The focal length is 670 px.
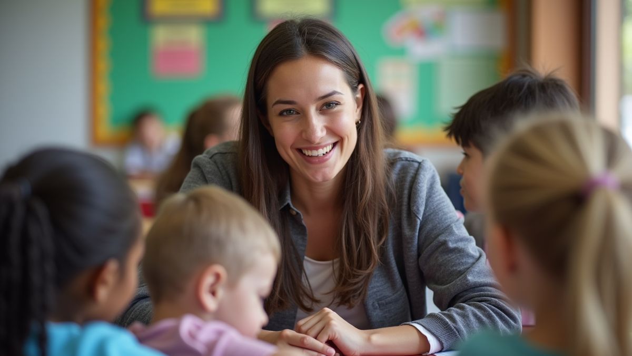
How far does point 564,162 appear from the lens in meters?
0.81

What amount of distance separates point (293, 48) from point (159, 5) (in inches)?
188

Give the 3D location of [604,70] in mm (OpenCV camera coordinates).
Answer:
(1942, -720, 4543)

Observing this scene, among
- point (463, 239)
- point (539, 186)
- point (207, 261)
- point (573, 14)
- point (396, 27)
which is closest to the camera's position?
point (539, 186)

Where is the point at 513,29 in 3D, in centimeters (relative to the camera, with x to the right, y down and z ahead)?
(166, -125, 567)

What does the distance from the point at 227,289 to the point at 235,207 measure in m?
0.12

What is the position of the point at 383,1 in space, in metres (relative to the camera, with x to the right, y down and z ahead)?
(0.58, -1.52, 5.82)

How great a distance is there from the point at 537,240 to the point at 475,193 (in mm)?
903

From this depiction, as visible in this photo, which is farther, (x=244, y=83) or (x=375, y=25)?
(x=375, y=25)

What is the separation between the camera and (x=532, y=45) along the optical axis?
16.5ft

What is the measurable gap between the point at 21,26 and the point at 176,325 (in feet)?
19.9

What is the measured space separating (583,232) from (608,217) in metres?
0.03

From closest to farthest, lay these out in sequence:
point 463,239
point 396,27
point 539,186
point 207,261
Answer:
point 539,186 → point 207,261 → point 463,239 → point 396,27

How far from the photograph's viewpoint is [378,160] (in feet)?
5.54

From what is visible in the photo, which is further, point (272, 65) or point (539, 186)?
point (272, 65)

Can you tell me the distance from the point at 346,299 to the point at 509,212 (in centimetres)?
83

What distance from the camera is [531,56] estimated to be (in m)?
5.14

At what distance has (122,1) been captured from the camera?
6012 millimetres

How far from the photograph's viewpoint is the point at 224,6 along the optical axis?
5926 millimetres

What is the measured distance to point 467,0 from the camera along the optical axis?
5730 mm

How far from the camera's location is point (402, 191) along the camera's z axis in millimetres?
1664

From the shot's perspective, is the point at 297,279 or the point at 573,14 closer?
the point at 297,279

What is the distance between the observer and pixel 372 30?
19.2ft
